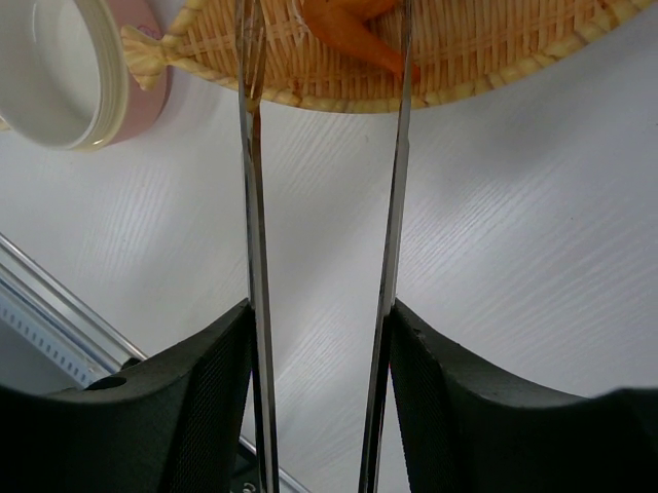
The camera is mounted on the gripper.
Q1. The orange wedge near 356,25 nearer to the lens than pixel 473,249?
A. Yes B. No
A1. A

